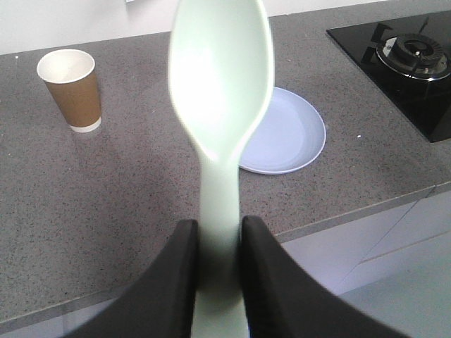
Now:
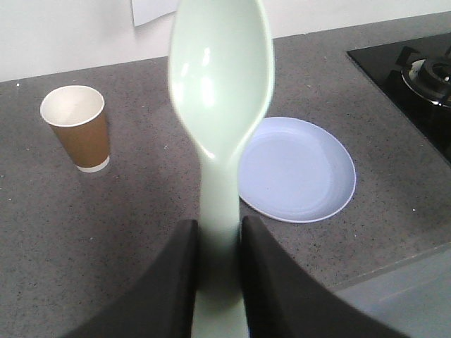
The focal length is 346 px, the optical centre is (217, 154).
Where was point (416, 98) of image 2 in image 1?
[388, 71]
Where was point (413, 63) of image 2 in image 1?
[387, 40]
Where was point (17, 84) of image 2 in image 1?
[16, 57]
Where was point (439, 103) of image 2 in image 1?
[409, 76]
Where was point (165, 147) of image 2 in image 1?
[153, 112]
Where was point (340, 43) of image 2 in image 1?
[321, 23]
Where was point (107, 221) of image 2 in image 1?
[98, 173]
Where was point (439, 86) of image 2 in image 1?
[410, 60]
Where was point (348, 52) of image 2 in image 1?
[327, 31]
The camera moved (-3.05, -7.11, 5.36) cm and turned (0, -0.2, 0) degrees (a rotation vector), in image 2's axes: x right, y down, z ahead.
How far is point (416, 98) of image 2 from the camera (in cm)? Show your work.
Same point in image 1: (388, 71)
Lens distortion: small
With the camera's turn undone = (388, 71) rotated by (0, 0.2, 0) degrees = (390, 71)
Parallax in y = 71 - 98 = -27 px
Pixels from centre = 71 - 154 = -83 px
Depth = (focal length * move down - pixels from centre * move ahead) / parallax = (346 * (-7.11) - (-83) * 5.36) / (-27) = (-2460.06 - (-444.88)) / (-27) = -2015.18 / (-27) = 74.6 cm
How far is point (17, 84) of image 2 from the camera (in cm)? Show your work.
Same point in image 1: (16, 57)
Lens distortion: small
With the camera's turn undone = (16, 57) rotated by (0, 0.2, 0) degrees = (18, 57)
Parallax in y = 57 - 84 = -27 px
Pixels from centre = 57 - 154 = -97 px
Depth = (focal length * move down - pixels from centre * move ahead) / parallax = (346 * (-7.11) - (-97) * 5.36) / (-27) = (-2460.06 - (-519.92)) / (-27) = -1940.14 / (-27) = 71.9 cm
